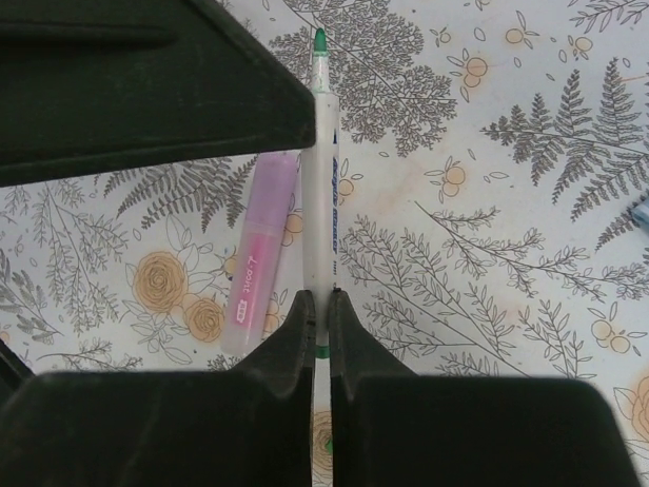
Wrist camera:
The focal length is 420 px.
**How far is it from pixel (133,276) over to pixel (367,145) (cm)?**
That's roughly 17.3 cm.

**How far is it from pixel (354,331) over to pixel (83,479) (cm)?**
That's roughly 7.7 cm.

**How far is it from pixel (466,166) over to pixel (613,295) (cm)?**
That's roughly 9.6 cm.

**distance camera pixel (354,331)
Answer in cm.**
Close to 10.3 cm.

**Depth-wise, pixel (627,328) or pixel (133,276): which comes first?**
It's pixel (627,328).

**what depth is pixel (83,479) at
Answer in cm.**
2.9 cm or so.

**How far away from the viewer does pixel (466,166) sit (cm)?**
22.1 cm.

**how far away is pixel (613,295) from the camera in this shot
Answer in cm.**
19.9 cm or so.

